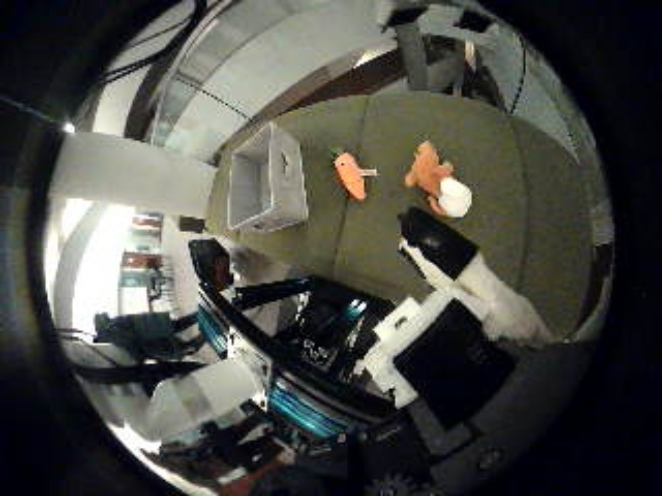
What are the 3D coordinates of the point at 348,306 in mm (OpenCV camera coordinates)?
(60, 193, 460)

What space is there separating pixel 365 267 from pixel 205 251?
1.244m

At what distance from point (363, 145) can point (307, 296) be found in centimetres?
61.7

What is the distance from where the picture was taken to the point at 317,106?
0.565m

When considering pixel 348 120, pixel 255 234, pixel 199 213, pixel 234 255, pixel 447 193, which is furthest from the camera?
pixel 234 255

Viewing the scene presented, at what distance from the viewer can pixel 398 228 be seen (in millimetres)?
406

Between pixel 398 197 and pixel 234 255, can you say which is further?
pixel 234 255

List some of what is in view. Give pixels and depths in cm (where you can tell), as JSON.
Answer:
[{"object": "white container", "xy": [267, 184]}, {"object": "small orange toy", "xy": [350, 174], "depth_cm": 41.9}]

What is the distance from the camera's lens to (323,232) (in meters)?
0.513

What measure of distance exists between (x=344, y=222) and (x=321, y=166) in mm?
233

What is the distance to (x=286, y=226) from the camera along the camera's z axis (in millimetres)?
576

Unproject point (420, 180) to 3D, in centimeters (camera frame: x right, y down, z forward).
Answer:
(21.3, -14.9, 31.3)

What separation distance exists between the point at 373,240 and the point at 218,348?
0.546 metres

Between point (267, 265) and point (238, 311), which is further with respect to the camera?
point (267, 265)

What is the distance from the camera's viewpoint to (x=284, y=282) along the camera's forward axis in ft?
1.681

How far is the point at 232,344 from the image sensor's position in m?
0.278

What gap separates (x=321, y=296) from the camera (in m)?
0.631

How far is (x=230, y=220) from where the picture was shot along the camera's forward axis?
497mm
